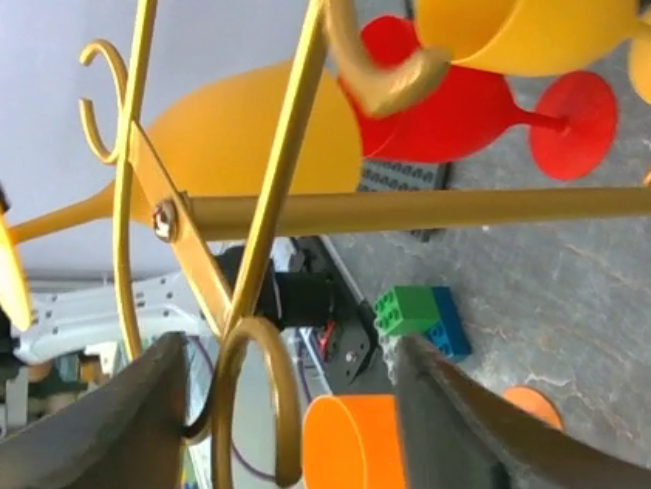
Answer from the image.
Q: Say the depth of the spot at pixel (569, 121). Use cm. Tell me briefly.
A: The depth is 47.2 centimeters.
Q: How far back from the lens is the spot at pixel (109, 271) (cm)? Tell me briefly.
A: Somewhere near 99.4 centimeters.
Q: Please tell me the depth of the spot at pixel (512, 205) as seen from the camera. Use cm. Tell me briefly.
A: Its depth is about 19.4 centimeters.
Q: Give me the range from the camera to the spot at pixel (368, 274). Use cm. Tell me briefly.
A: Close to 68.9 centimeters.
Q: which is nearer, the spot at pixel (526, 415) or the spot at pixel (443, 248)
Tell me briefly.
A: The nearer one is the spot at pixel (526, 415).
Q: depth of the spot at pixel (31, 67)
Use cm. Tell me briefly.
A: It's roughly 78.1 centimeters from the lens.
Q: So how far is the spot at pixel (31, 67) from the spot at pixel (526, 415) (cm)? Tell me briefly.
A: Somewhere around 81.5 centimeters.
